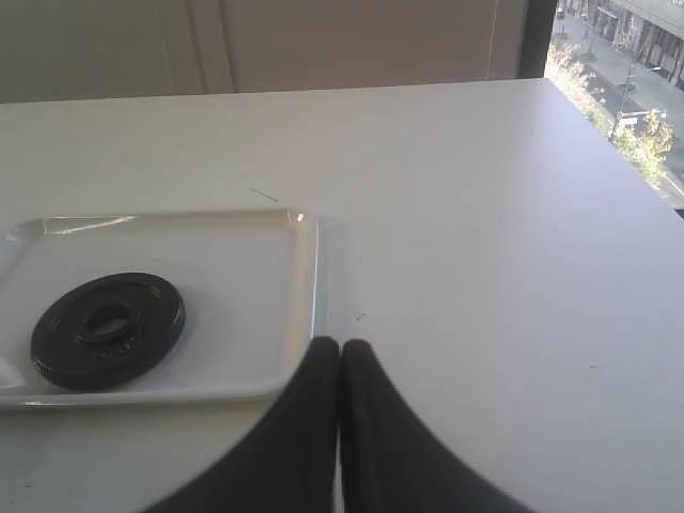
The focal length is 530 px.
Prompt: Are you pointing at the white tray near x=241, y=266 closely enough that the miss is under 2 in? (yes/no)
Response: no

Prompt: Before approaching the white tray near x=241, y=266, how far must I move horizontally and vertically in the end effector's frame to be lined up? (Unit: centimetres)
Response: To line the gripper up with the white tray near x=241, y=266 in its own frame, it should move 8 cm left and 10 cm down.

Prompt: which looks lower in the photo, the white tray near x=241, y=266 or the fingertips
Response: The fingertips are lower in the photo.

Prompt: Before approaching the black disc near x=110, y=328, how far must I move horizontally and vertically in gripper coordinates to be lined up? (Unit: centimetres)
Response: Move the gripper 15 cm left and 11 cm down.

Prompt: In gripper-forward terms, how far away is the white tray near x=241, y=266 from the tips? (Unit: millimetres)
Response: 283 mm in the pointing direction.

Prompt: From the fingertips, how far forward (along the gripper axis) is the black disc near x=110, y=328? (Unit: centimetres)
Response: 21 cm from the fingertips.

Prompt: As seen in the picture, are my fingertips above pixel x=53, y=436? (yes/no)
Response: Yes.

